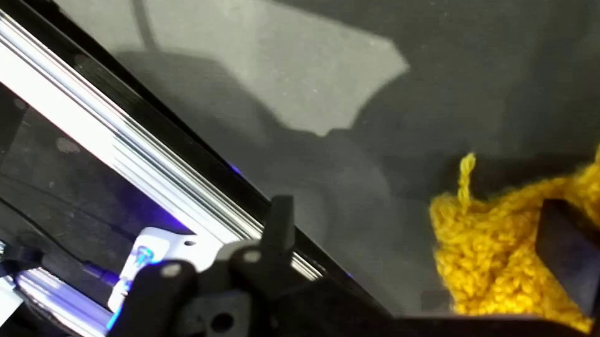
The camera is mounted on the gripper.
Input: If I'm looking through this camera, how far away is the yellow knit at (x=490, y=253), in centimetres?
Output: I'd say 17.3 centimetres.
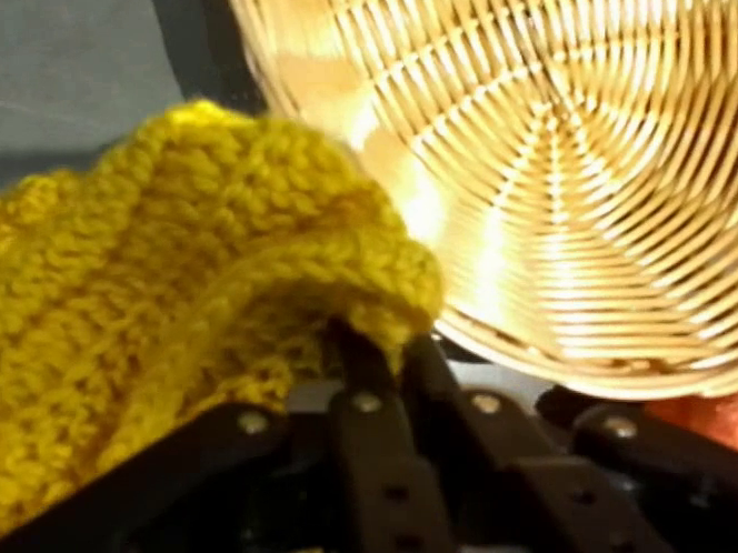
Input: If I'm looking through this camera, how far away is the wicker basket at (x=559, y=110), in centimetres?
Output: I'd say 23.8 centimetres.
